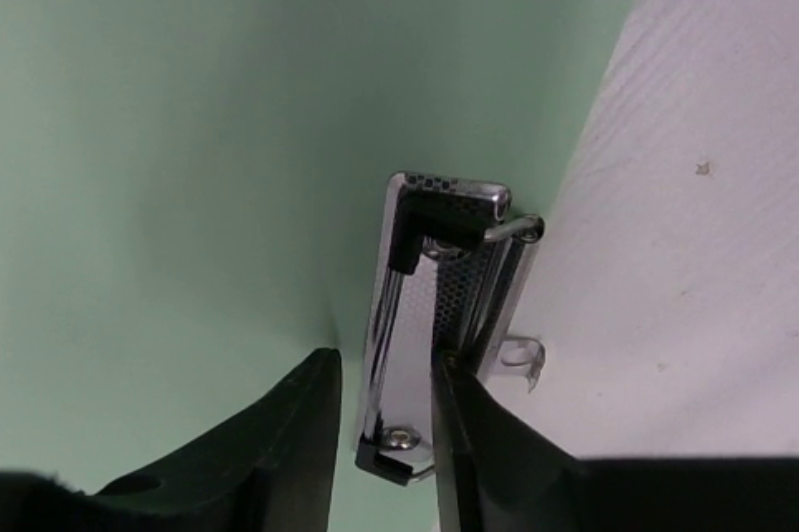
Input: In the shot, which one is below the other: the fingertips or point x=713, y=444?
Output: point x=713, y=444
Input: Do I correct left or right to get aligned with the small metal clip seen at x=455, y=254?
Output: right
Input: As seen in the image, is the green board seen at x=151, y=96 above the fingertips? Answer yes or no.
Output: yes
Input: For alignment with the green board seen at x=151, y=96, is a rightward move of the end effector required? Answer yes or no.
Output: no
